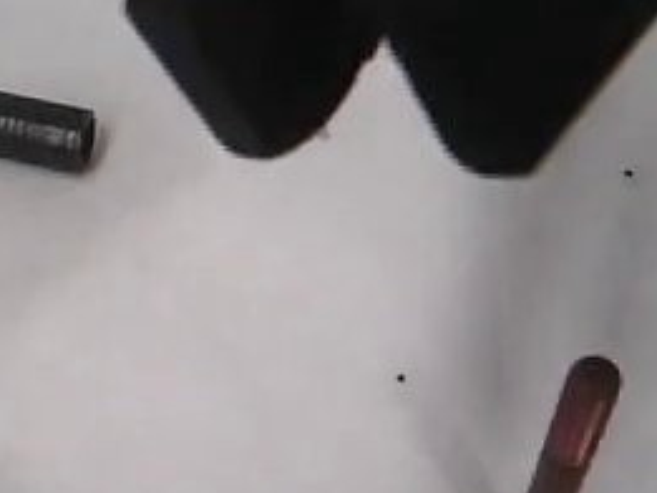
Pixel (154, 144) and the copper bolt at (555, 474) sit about 13.3 centimetres from each other.
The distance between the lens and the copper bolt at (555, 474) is 26.1 centimetres.
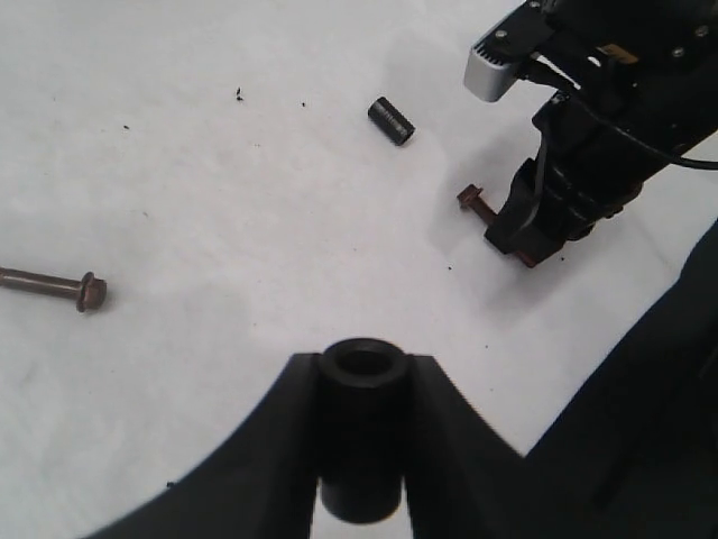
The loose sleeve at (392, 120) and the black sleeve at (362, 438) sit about 30.6 centimetres from each other.
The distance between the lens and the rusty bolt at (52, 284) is 26.7 centimetres.
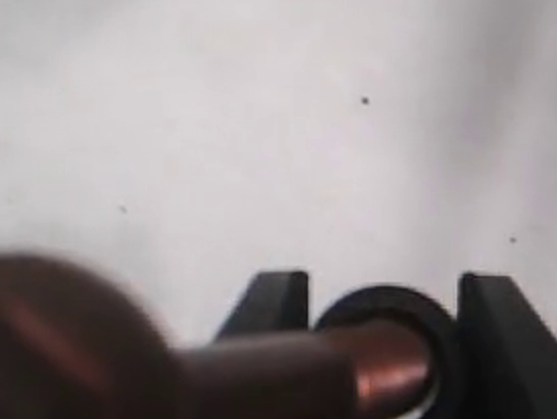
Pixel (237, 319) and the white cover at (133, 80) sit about 17.4 centimetres from each other.
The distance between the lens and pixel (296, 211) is 26.5 centimetres.
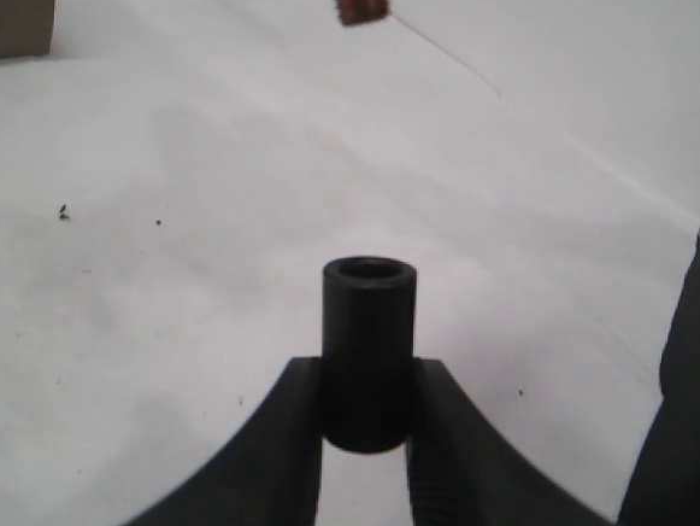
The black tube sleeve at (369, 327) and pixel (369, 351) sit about 0.5 centimetres from each other.
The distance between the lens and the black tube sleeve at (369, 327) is 10.7 centimetres.
